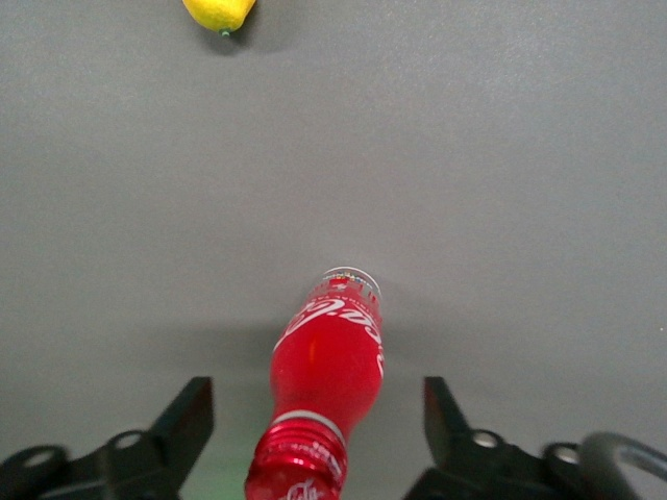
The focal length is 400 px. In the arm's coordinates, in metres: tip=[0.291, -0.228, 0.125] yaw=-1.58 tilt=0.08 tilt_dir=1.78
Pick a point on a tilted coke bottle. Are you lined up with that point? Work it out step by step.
Tilted coke bottle: pixel (325, 391)
Where the gripper would land: (313, 388)
Gap right in the image: about 0.007 m
Gap up in the image: about 0.005 m
Image right, in the arm's axes = (cos(yaw), sin(yaw)) = (cos(-1.58), sin(-1.58)) = (-0.009, -1.000)
Image up, in the arm's axes = (-sin(yaw), cos(yaw)) = (1.000, -0.009)
Move = gap right * image right + gap up * image up = 0.007 * (-0.009, -1.000) + 0.005 * (1.000, -0.009) = (0.005, -0.007) m
Goal = tip + move = (0.291, -0.228) + (0.005, -0.007) = (0.296, -0.235) m
Length of the move = sqrt(0.005^2 + (-0.007)^2) = 0.009 m
Lined up (within 0.02 m)? 0.009 < 0.02, so yes
